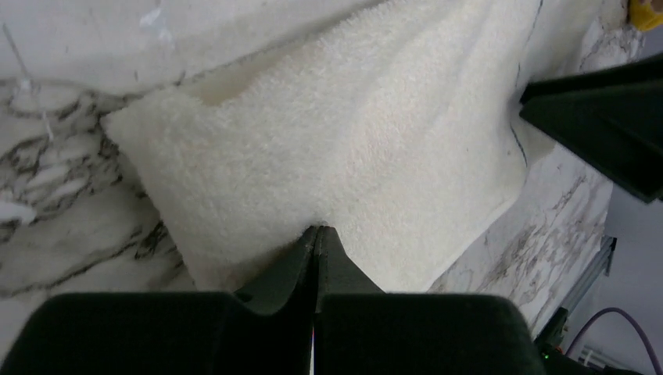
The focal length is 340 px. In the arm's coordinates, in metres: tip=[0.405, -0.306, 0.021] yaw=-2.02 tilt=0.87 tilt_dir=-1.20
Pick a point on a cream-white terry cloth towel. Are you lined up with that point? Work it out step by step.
Cream-white terry cloth towel: pixel (355, 132)
Where the gripper would land if lowered straight down: (317, 233)
Gap right in the image: about 0.019 m
Gap up in the image: about 0.043 m
Image right, in the arm's axes = (cos(yaw), sin(yaw)) = (cos(-2.02), sin(-2.02)) = (-0.434, -0.901)
Image up, in the arm's axes = (-sin(yaw), cos(yaw)) = (0.901, -0.434)
Move = gap right * image right + gap up * image up = 0.019 * (-0.434, -0.901) + 0.043 * (0.901, -0.434) = (0.030, -0.036) m
Goal = tip + move = (0.405, -0.306) + (0.030, -0.036) = (0.435, -0.342) m
Distance to move = sqrt(0.030^2 + (-0.036)^2) = 0.047 m
Lined up (within 0.02 m)? 0.047 >= 0.02, so no
